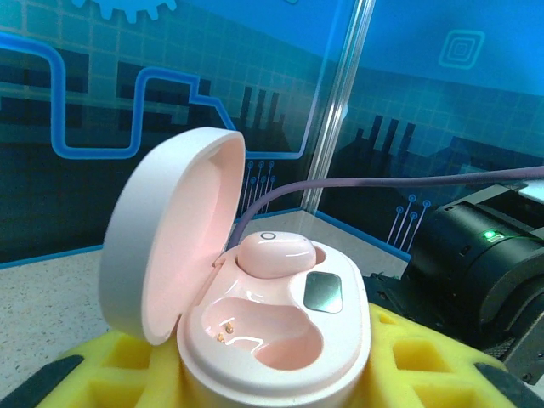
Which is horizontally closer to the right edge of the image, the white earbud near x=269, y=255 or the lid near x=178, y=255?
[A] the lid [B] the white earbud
[B] the white earbud
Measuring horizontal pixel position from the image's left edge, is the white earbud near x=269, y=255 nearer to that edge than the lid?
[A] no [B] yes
[A] no
